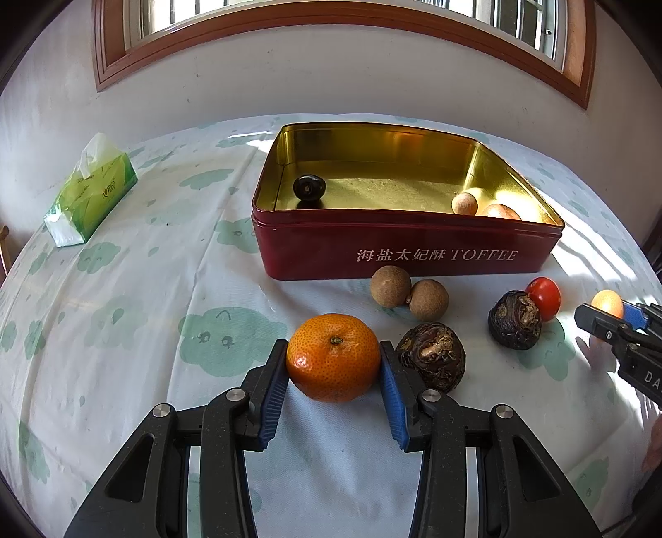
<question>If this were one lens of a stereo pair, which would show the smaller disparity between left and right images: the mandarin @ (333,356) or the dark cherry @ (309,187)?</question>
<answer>the dark cherry</answer>
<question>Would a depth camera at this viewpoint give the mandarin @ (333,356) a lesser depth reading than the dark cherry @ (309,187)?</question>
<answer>yes</answer>
